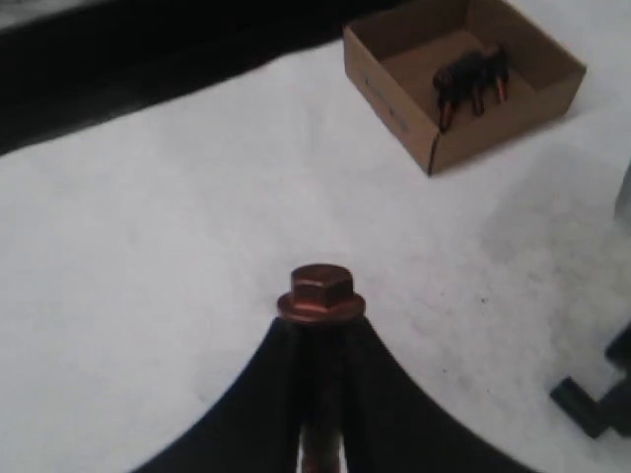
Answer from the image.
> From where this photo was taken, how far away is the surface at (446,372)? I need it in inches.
12.3 inches
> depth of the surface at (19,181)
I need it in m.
0.413 metres
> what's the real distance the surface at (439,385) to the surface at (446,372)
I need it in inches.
0.4 inches
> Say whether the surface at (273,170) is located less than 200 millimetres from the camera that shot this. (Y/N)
N
